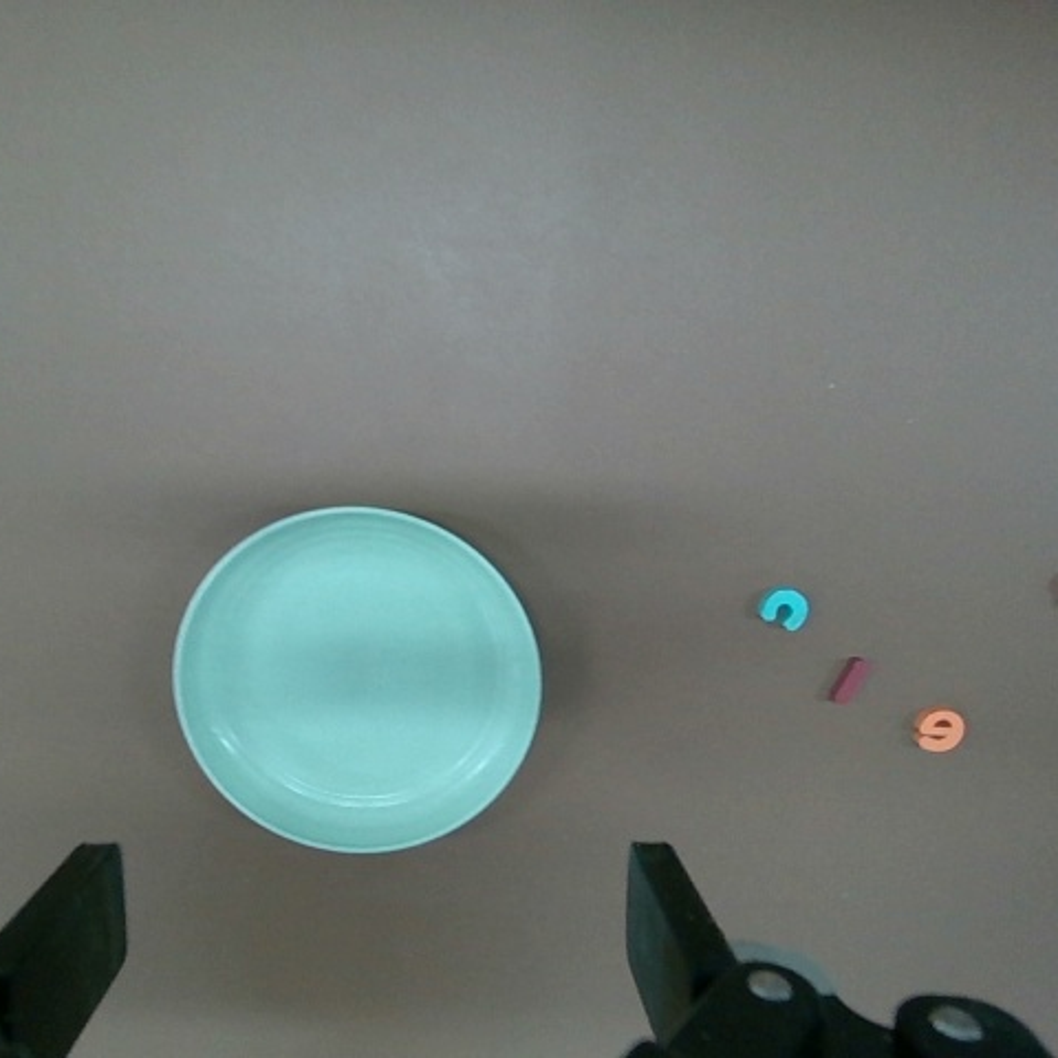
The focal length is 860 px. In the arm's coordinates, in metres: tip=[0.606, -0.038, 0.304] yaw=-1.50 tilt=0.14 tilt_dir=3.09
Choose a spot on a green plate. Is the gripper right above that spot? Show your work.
Green plate: at (355, 677)
Where the gripper would land: (421, 532)
Offset right in the picture ≈ -0.039 m
Offset up in the picture ≈ -0.087 m
Picture right, in the arm's axes = (cos(yaw), sin(yaw)) = (cos(-1.50), sin(-1.50)) = (0.071, -0.997)
Picture up, in the arm's axes = (-sin(yaw), cos(yaw)) = (0.997, 0.071)
Move = offset right * picture right + offset up * picture up = -0.039 * (0.071, -0.997) + (-0.087) * (0.997, 0.071) = (-0.090, 0.033) m
Goal = tip + move = (0.606, -0.038) + (-0.090, 0.033) = (0.516, -0.005) m
Length of the move = sqrt((-0.090)^2 + 0.033^2) = 0.096 m
Lined up (within 0.02 m)? 0.096 >= 0.02, so no
